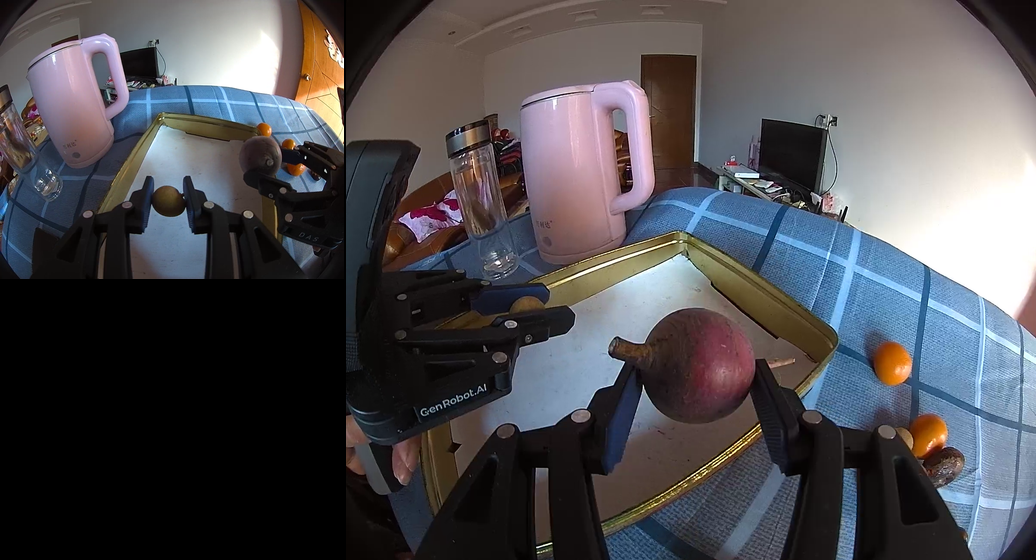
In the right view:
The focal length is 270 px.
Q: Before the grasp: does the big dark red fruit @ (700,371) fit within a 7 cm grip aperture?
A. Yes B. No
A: A
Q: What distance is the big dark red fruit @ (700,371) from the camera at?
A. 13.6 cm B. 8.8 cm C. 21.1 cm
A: B
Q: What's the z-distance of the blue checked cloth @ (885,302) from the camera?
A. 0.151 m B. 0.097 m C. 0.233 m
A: C
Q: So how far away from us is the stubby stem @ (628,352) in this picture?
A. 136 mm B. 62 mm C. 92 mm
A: C
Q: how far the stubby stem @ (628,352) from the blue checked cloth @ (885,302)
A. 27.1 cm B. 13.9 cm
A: A
